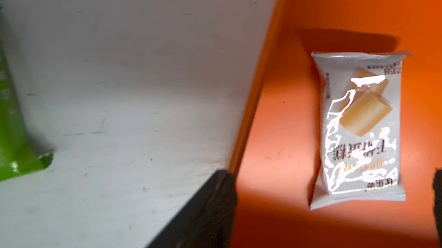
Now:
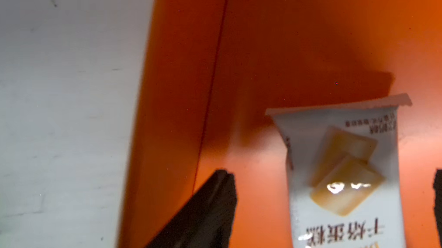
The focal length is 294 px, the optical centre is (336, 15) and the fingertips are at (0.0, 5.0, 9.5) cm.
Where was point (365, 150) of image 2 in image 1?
[379, 87]
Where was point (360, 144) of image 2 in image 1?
[377, 82]
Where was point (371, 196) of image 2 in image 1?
[381, 122]
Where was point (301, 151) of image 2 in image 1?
[335, 84]
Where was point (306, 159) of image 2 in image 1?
[338, 91]
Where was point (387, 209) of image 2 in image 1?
[391, 133]
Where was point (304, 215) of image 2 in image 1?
[332, 133]
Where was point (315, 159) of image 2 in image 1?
[345, 91]
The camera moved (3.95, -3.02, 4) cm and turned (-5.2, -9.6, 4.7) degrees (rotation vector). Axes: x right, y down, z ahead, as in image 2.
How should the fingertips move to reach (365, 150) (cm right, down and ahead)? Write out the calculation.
Match in image 1: (379, 87)
Lens distortion: small
With the camera's turn undone = (379, 87) rotated by (5.2, 9.6, -4.7) degrees = (435, 56)
Shift in y = 56 - 150 = -94 px
Pixels from centre = 56 - 15 = 41 px
Depth = (focal length · move down - pixels from centre · move ahead) / shift = (294 · (-3.02) - 41 · 4) / (-94) = (-887.88 - 164) / (-94) = -1051.88 / (-94) = 11.2 cm
Right of the camera ≈ 1.1 cm
Down from the camera ≈ 4.8 cm
Offset = (right, down, depth) - fingertips = (1.1, 4.8, 11.2) - (0.0, 5.0, 9.5) = (1.1, -0.2, 1.7) cm
Would closing now pinch that exact spot? no
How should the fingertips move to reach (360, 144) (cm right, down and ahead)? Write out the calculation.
Match in image 1: (377, 82)
Lens distortion: small
With the camera's turn undone = (377, 82) rotated by (5.2, 9.6, -4.7) degrees = (432, 51)
Shift in y = 51 - 144 = -93 px
Pixels from centre = 51 - 15 = 36 px
Depth = (focal length · move down - pixels from centre · move ahead) / shift = (294 · (-3.02) - 36 · 4) / (-93) = (-887.88 - 144) / (-93) = -1031.88 / (-93) = 11.1 cm
Right of the camera ≈ 0.9 cm
Down from the camera ≈ 4.6 cm
Offset = (right, down, depth) - fingertips = (0.9, 4.6, 11.1) - (0.0, 5.0, 9.5) = (0.9, -0.4, 1.6) cm
Would closing now pinch that exact spot? no
